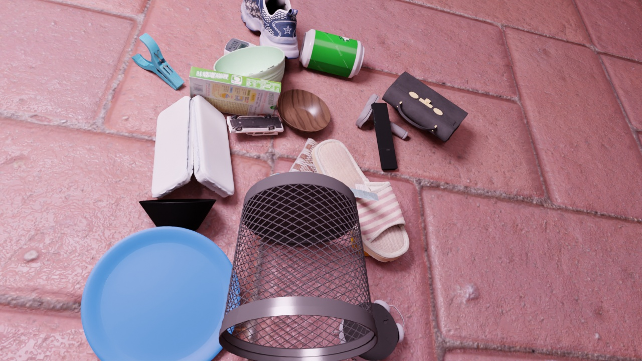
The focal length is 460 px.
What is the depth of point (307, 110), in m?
0.971
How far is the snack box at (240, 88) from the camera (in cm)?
90.6
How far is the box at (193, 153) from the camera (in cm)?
86.6
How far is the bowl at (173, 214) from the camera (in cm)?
76.8
